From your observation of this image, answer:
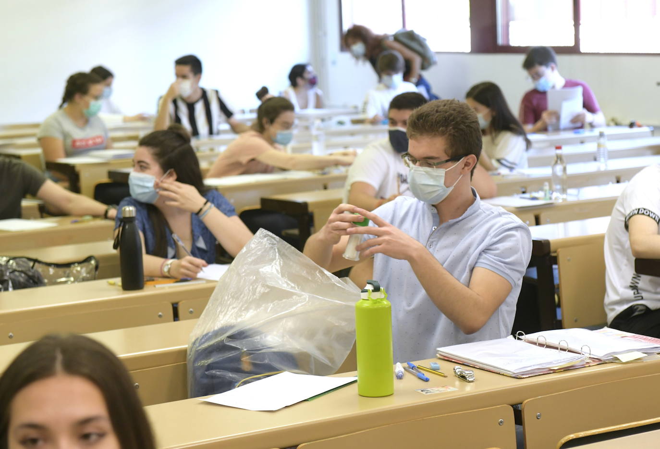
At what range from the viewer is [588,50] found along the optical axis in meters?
7.55

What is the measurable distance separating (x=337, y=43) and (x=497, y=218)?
10.5m

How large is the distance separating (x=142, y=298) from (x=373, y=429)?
1143mm

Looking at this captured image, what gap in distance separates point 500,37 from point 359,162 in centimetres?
592

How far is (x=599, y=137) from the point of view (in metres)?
4.79

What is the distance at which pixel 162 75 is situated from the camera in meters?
11.3

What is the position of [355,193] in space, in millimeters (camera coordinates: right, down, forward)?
(114, -137, 3568)

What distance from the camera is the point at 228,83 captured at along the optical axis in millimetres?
11758

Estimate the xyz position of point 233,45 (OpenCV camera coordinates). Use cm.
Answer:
(-144, -266, 1180)

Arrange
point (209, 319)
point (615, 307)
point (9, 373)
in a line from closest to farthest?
point (9, 373), point (209, 319), point (615, 307)

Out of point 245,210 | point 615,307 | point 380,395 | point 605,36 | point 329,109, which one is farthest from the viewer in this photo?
point 329,109

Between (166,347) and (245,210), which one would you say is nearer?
(166,347)

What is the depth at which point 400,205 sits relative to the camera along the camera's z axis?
2152 mm

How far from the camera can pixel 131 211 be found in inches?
94.0

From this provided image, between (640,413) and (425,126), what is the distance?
839 millimetres

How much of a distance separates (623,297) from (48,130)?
4336mm

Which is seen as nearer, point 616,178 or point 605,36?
point 616,178

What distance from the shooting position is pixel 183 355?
1.82m

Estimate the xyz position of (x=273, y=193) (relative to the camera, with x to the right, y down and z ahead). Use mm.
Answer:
(-324, -175, 4543)

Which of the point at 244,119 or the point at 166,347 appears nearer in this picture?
the point at 166,347

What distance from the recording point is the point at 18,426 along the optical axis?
0.85 metres

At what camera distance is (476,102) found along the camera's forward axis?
4598 millimetres

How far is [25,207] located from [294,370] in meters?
2.81
